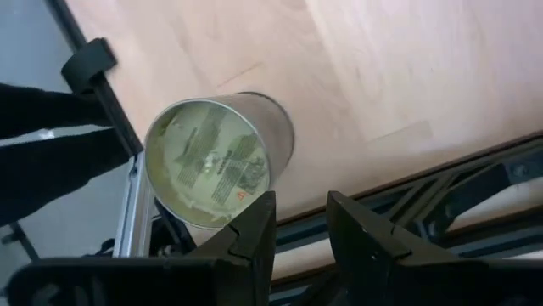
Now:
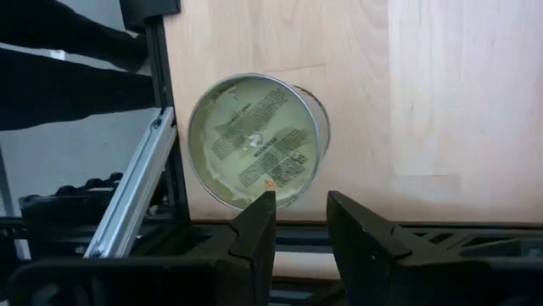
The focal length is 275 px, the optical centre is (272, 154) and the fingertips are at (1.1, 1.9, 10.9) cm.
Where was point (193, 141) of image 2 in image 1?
[155, 181]
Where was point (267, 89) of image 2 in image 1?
[205, 109]
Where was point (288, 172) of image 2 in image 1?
[254, 178]
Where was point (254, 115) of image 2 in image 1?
[203, 136]
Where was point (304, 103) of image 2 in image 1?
[236, 112]
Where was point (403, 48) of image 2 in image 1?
[327, 19]
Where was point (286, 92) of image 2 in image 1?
[220, 106]
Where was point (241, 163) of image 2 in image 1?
[209, 184]
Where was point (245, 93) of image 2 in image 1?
[188, 119]
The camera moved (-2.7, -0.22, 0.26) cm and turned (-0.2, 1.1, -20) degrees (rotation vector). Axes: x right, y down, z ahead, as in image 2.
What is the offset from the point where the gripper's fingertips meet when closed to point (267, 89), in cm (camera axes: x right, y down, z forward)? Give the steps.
Same point in image 1: (205, 109)
Lens distortion: small
With the camera's turn undone = (205, 109) rotated by (0.2, -1.1, 20) degrees = (219, 87)
Disparity in x = 219 - 267 = -48 px
Pixels from centre = 219 - 272 = -53 px
Depth = (focal length * move right - pixels from centre * move ahead) / disparity = (275 * (-2.7) - (-53) * 0.26) / (-48) = (-742.5 - (-13.78)) / (-48) = -728.72 / (-48) = 15.2 cm
Right of the camera = (x - centre x) * depth / focal length = (267 - 272) * 15.2 / 275 = -0.3 cm
Down from the camera = (y - centre y) * depth / focal length = (89 - 154) * 15.2 / 275 = -3.6 cm
From the fingertips = (right, down, depth) - fingertips = (-0.3, -3.6, 15.2) - (1.1, 1.9, 10.9) = (-1.4, -5.5, 4.3) cm
Would closing now pinch that exact spot? no
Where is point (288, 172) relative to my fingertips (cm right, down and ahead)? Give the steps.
Same point in image 1: (254, 178)
Lens distortion: small
With the camera's turn undone = (254, 178) rotated by (0.2, -1.1, 20) degrees = (242, 169)
Disparity in x = 242 - 288 = -46 px
Pixels from centre = 242 - 272 = -30 px
Depth = (focal length * move right - pixels from centre * move ahead) / disparity = (275 * (-2.7) - (-30) * 0.26) / (-46) = (-742.5 - (-7.8)) / (-46) = -734.7 / (-46) = 16.0 cm
Right of the camera = (x - centre x) * depth / focal length = (288 - 272) * 16.0 / 275 = 0.9 cm
Down from the camera = (y - centre y) * depth / focal length = (172 - 154) * 16.0 / 275 = 1.0 cm
From the fingertips = (right, down, depth) - fingertips = (0.9, 1.0, 16.0) - (1.1, 1.9, 10.9) = (-0.2, -0.9, 5.1) cm
Would closing now pinch that exact spot? no
